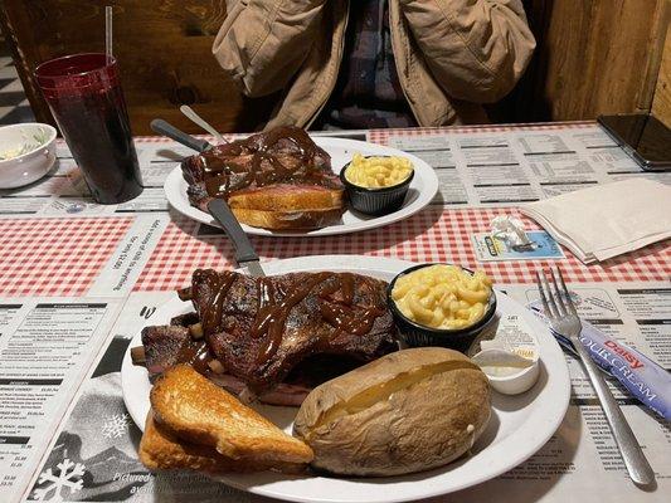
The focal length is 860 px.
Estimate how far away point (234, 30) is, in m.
1.098
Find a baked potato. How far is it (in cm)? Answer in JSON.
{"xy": [397, 413], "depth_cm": 51.4}
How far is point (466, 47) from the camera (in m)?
1.028
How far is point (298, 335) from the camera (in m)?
0.590
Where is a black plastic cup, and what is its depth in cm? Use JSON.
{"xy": [93, 122], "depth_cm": 81.1}
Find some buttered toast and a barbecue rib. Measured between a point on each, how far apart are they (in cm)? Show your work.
Buttered toast: at (220, 421), depth ≈ 52.7 cm
Barbecue rib: at (273, 327), depth ≈ 59.3 cm
Offset across the image ≈ 5.9 cm
Depth offset = 59.3 - 52.7 = 6.6 cm
Distance = √(offset across the image² + depth offset²) = √(5.9² + 6.6²) = 8.9 cm
